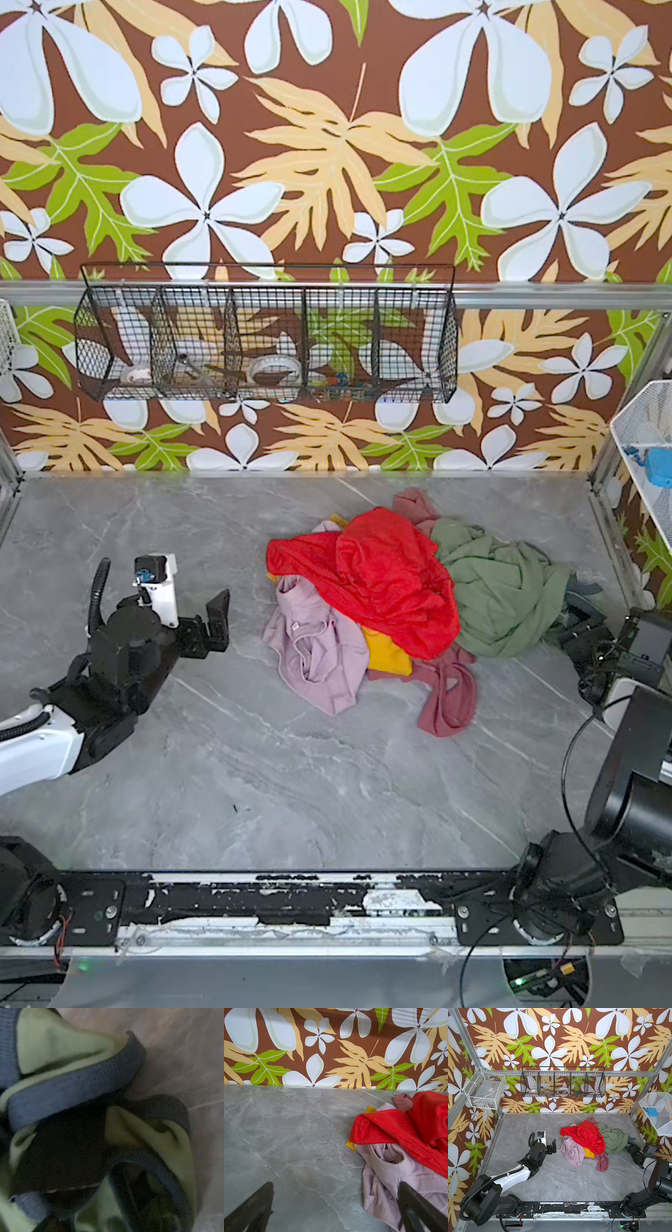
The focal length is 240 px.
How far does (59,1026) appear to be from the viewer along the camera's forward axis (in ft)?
0.323

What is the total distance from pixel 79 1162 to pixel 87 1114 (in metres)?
0.024

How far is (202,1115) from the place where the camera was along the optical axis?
119 millimetres

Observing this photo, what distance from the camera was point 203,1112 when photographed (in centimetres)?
11.9

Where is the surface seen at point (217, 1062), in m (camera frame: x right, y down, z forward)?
(0.053, -0.027, 0.114)

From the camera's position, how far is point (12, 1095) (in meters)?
0.119

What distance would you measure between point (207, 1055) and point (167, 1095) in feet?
0.091

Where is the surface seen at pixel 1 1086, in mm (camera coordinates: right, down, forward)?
(-50, -16, 121)

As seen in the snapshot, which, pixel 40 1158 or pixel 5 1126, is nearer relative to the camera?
pixel 40 1158

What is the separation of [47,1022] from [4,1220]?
0.093 metres

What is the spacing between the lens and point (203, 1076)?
0.119 meters

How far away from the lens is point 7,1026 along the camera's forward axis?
102 millimetres

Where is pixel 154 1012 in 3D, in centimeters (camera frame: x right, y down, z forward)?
(2.6, -6.1, 13.9)

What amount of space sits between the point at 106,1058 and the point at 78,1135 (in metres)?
0.034

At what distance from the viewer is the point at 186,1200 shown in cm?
11.0

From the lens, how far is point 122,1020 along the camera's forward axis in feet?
0.508

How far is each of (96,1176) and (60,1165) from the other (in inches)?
0.67

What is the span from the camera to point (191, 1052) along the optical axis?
123 millimetres

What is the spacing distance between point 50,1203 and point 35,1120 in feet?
0.125
